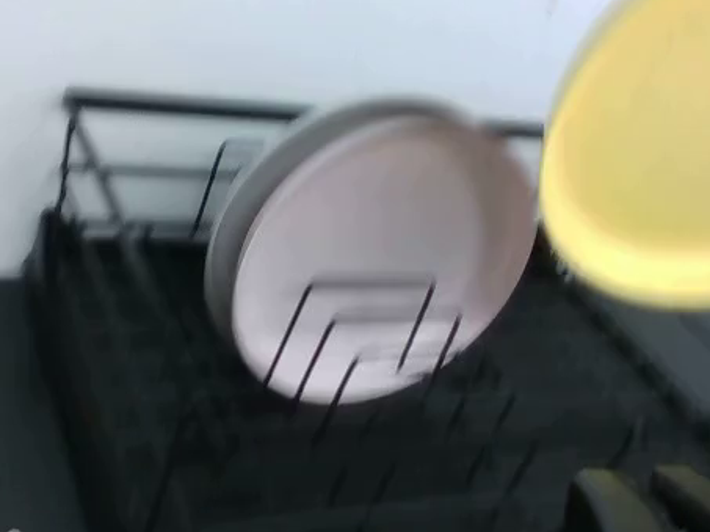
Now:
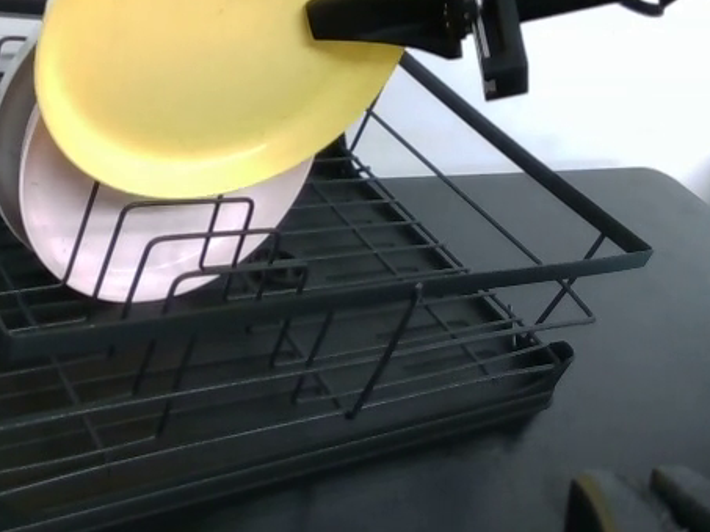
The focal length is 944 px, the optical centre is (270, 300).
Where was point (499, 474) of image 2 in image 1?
out of view
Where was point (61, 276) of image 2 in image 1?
[263, 377]
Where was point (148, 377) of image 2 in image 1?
[341, 479]
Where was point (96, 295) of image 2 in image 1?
[297, 399]
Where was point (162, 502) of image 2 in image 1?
out of view
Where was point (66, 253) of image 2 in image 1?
[272, 351]
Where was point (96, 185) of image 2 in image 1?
[306, 289]
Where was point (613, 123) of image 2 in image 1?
out of view
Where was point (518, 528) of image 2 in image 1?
out of view
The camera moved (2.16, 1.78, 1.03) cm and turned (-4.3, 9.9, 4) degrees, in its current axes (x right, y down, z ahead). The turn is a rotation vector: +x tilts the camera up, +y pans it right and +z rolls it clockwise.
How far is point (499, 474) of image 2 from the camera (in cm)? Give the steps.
In image 1: out of view, so can't triangulate
Depth by eye: about 57.9 cm
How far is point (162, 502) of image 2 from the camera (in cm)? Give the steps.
In image 1: out of view, so can't triangulate
Depth by eye: about 46.9 cm
